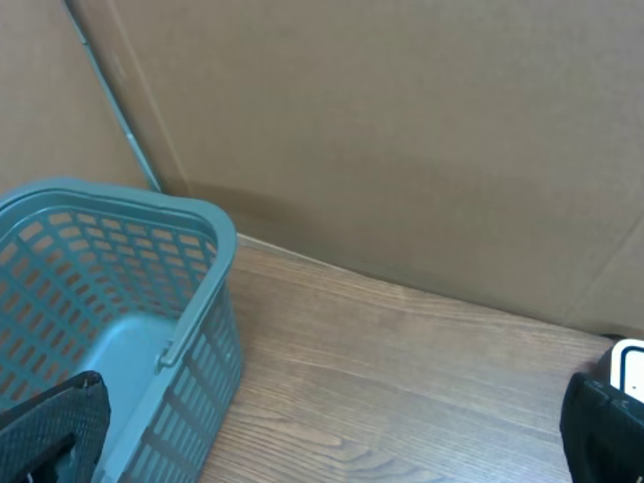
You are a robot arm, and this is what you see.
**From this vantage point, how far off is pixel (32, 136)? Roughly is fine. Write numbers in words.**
sixty-two centimetres

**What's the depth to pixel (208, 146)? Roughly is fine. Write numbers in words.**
seventy centimetres

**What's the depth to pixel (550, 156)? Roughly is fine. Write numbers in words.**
forty-six centimetres

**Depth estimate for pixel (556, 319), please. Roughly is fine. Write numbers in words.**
sixty-four centimetres

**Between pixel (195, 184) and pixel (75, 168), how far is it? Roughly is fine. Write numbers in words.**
nineteen centimetres

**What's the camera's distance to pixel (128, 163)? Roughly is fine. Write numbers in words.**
eighty-two centimetres

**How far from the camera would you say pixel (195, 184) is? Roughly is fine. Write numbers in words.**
seventy-nine centimetres

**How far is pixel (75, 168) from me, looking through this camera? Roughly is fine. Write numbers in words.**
seventy centimetres

